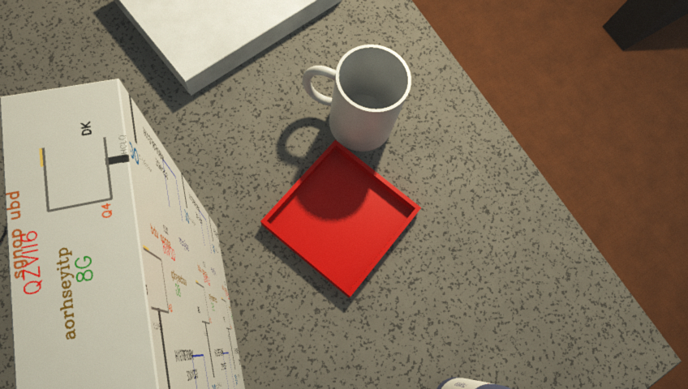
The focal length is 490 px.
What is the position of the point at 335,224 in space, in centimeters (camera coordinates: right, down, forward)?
(-1.0, 3.4, 55.0)

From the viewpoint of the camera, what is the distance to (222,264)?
0.522 m

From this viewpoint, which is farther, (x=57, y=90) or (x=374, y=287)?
(x=374, y=287)

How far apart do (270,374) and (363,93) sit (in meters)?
0.338

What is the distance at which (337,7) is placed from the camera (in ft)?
2.100

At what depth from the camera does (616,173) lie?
159.5 cm

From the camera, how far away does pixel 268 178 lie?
56.1 centimetres

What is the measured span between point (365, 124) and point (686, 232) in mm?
1508

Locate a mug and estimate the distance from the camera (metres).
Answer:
(367, 87), 0.585 metres

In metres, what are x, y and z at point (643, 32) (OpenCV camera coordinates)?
(1.004, -0.545, 1.636)

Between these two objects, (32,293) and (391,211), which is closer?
(32,293)

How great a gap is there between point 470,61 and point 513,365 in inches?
52.65

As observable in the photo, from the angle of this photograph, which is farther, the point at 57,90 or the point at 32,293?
the point at 57,90

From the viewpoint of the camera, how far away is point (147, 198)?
248mm

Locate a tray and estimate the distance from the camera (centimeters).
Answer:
[341, 217], 55.3 centimeters

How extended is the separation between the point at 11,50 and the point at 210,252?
37.6 centimetres

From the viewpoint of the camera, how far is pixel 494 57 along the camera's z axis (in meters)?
1.685

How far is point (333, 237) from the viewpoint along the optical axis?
0.545m

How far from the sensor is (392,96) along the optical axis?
1.856 feet
